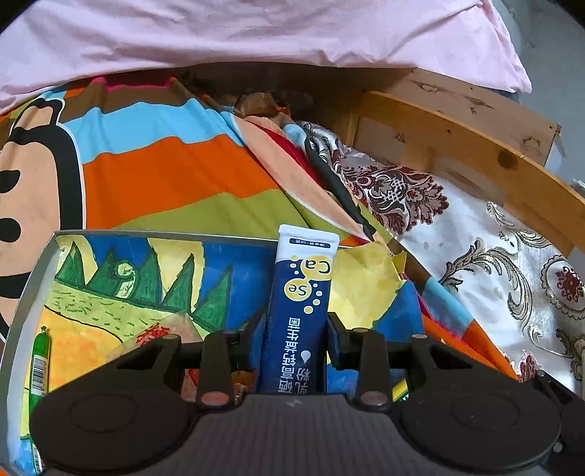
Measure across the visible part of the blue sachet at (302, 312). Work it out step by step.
Actual size ≈ 3.0 cm
Endpoints: (268, 308), (327, 316)
Size in pixels = √((327 - 268)² + (316 - 308)²) = 60 px
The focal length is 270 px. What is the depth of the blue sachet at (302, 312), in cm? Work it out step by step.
Depth = focal length · actual size / size in pixels = 270 · 3.0 / 60 = 13.5 cm
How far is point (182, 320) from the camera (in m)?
0.201
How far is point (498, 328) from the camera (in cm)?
18.8
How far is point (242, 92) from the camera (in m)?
0.408
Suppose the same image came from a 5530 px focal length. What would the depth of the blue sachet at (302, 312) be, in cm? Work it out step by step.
Depth = focal length · actual size / size in pixels = 5530 · 3.0 / 60 = 276.5 cm
